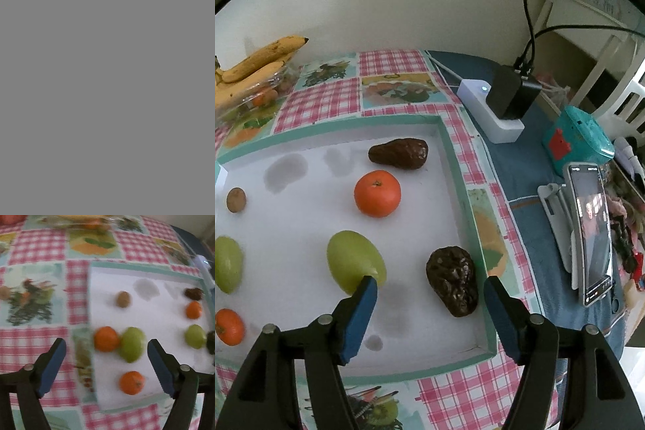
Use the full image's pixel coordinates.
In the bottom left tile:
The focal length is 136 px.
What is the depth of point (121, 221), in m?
0.355
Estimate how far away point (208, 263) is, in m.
0.339
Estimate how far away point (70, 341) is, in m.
0.189
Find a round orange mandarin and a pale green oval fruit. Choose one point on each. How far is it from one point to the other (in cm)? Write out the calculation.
Round orange mandarin: pixel (106, 339), depth ≈ 17.1 cm
Pale green oval fruit: pixel (132, 345), depth ≈ 17.3 cm
Difference across the image ≈ 3.6 cm
Depth difference = 17.3 - 17.1 = 0.2 cm
Total distance = sqrt(difference across the image^2 + depth difference^2) = sqrt(3.6^2 + 0.2^2) = 3.6 cm
